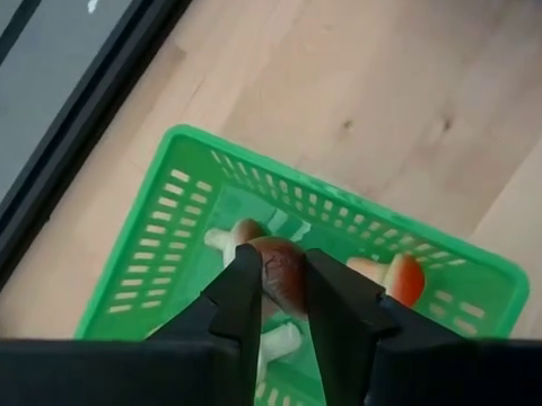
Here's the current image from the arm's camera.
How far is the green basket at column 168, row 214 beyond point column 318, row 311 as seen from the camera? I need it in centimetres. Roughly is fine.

Approx. 9 cm.

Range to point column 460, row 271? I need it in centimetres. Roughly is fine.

Approx. 16 cm.

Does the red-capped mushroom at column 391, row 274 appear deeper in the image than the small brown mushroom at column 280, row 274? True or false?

True.

